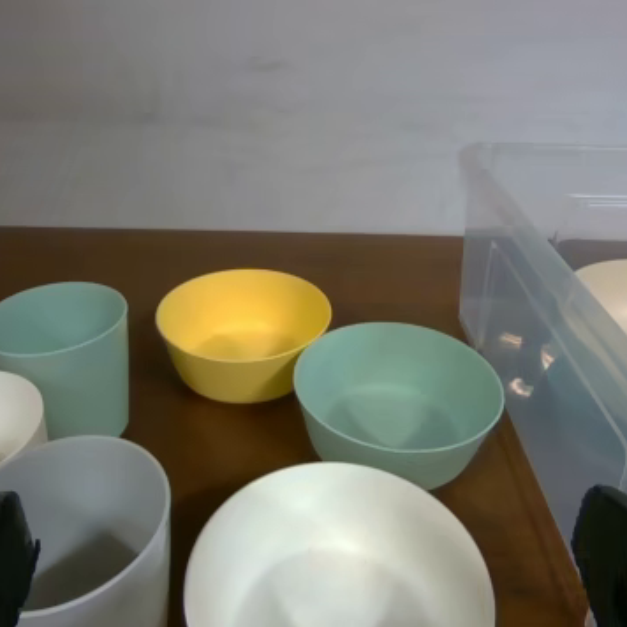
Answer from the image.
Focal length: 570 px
How close are the fingertips to the yellow bowl seen at (243,316), distance-wise, in m? Answer: About 0.357 m.
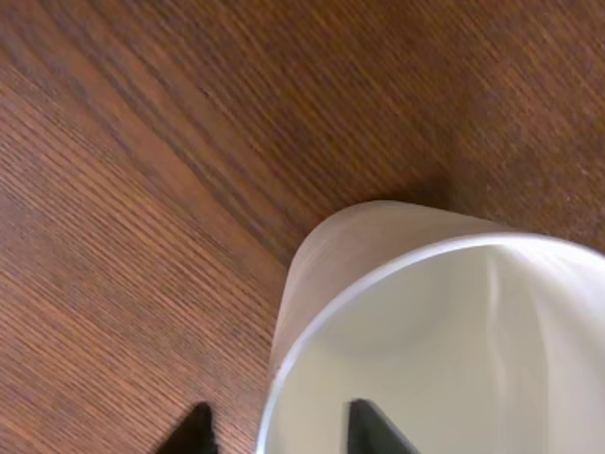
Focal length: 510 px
How close are the fingertips to the cream-coloured cup, distance-wise, in m? Answer: About 0.087 m.
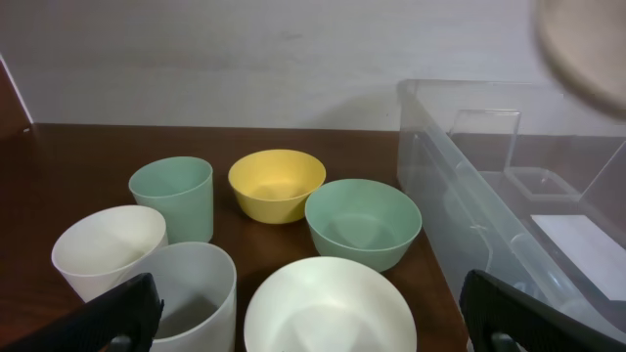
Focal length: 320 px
How close are the fingertips to the white bowl seen at (327,307), distance-wise, in m? Answer: About 0.196 m.
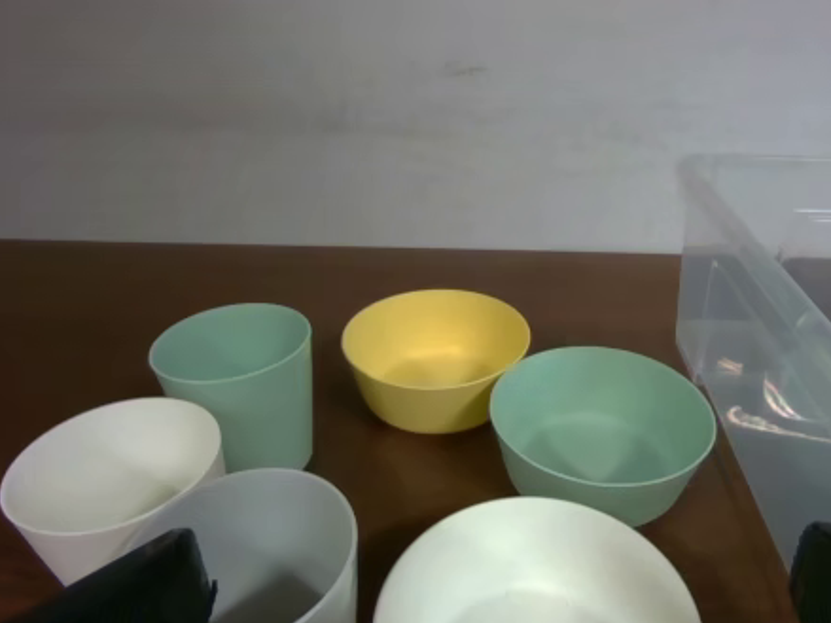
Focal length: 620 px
How close are the fingertips to the white bowl seen at (532,595), distance-wise, in m? Answer: About 0.196 m.
